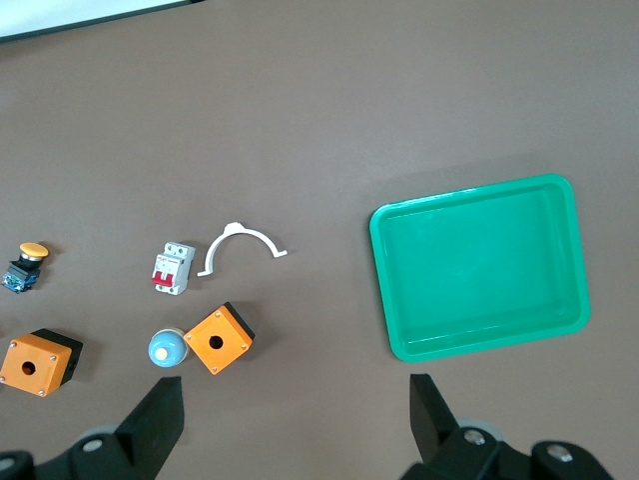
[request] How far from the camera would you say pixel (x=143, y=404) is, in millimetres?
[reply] 127
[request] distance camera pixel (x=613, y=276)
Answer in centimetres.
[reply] 64.6
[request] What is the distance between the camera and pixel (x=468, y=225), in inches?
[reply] 25.2
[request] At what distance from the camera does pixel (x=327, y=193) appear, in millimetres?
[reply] 641
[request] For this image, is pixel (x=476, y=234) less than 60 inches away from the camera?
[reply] yes
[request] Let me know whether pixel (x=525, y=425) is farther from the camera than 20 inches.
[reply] yes
